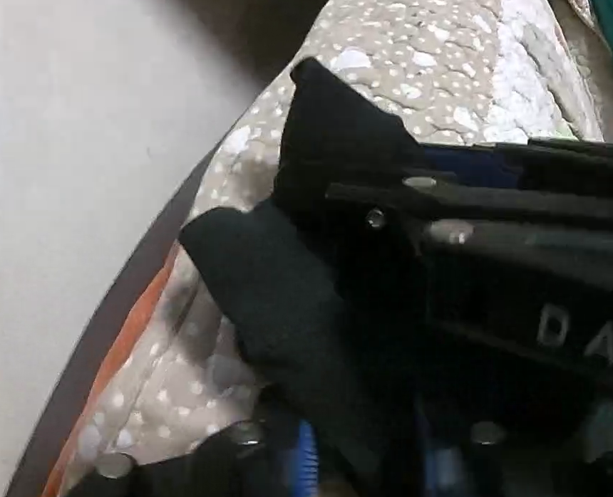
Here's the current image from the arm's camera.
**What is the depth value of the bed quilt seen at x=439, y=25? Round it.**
21 centimeters.

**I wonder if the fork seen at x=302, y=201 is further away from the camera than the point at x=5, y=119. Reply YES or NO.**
Fork not found.

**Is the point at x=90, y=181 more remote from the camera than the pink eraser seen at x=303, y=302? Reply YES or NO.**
Not in this picture.

